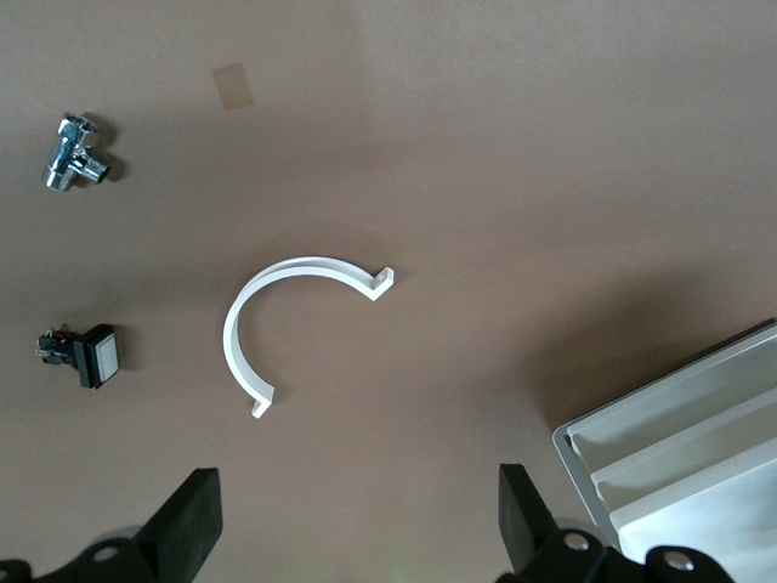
To aim the arm at the white curved clip, jog it 4 cm to the left and 7 cm up.
Along where the gripper points, the separation between its tips and the white curved clip is 25 cm.
